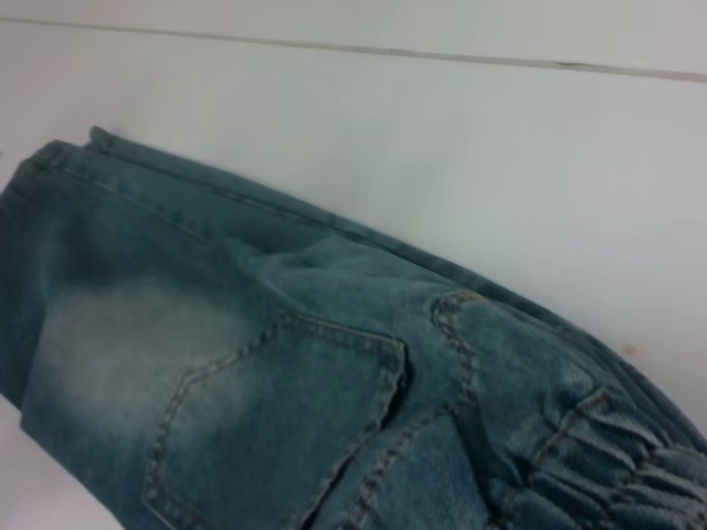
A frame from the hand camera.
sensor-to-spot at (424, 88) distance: 41 cm
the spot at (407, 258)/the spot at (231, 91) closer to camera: the spot at (407, 258)
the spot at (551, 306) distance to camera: 32 cm
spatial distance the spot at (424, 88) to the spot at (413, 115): 2 cm
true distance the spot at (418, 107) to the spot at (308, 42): 11 cm
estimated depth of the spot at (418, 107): 40 cm
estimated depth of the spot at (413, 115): 40 cm
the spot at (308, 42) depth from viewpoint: 47 cm
